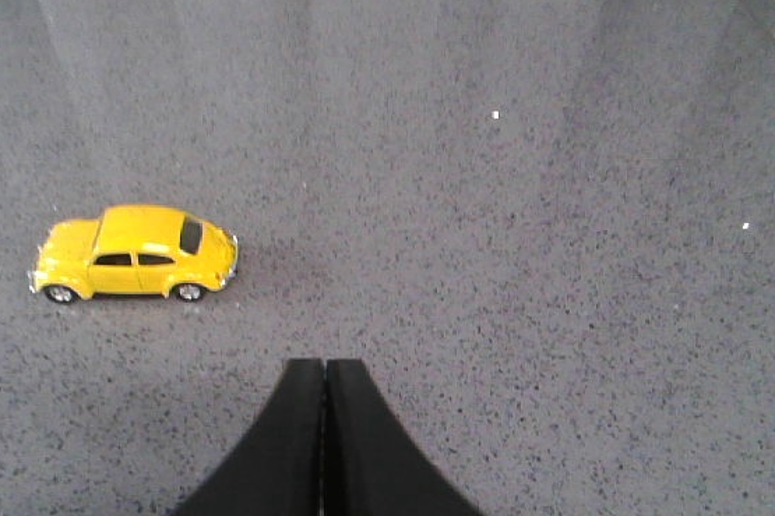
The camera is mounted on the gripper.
The breadth of the yellow beetle at (147, 248) is about 4.8 cm.
The overall length of the yellow beetle at (147, 248) works out to 10.5 cm.
In this image, the depth of the yellow beetle at (147, 248) is roughly 35.8 cm.
